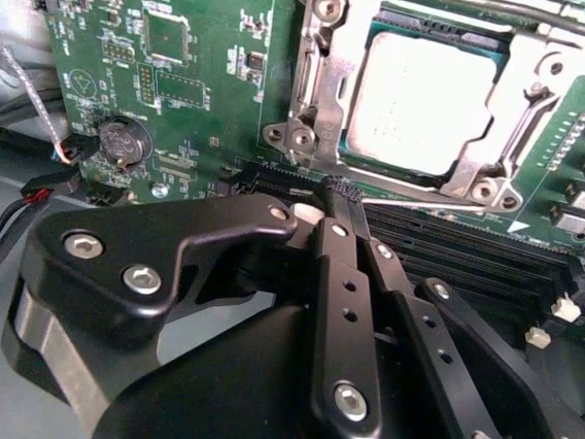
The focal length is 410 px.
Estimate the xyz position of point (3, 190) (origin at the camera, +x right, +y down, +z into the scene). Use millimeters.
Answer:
(-148, -15, 211)

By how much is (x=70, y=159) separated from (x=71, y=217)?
116 mm

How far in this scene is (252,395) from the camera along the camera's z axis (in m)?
0.066

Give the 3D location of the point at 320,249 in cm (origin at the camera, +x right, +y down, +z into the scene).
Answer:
(0.7, 0.8, 10.6)

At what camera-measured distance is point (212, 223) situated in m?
0.097

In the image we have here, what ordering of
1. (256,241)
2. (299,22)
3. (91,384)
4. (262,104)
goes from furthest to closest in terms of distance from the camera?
(262,104) > (299,22) > (256,241) > (91,384)

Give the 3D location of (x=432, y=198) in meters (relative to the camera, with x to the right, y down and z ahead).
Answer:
(0.055, -0.008, 0.158)

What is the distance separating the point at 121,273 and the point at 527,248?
0.154m

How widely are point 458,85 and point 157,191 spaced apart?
142mm

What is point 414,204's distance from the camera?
0.533ft

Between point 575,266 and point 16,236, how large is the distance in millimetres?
230

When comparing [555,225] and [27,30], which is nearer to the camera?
[555,225]

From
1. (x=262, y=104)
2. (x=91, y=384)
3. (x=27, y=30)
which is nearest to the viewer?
(x=91, y=384)

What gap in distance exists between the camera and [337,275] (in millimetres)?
94

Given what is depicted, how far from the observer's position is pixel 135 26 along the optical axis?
0.151 metres

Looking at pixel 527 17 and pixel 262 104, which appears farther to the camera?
pixel 262 104

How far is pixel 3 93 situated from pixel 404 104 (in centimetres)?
20.3

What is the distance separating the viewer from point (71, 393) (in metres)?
0.067

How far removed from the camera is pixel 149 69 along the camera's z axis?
16.0 cm

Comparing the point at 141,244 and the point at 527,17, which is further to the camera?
the point at 527,17

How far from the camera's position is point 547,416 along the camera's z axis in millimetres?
81

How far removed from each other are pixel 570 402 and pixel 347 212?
134 millimetres

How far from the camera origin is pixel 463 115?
0.429 ft
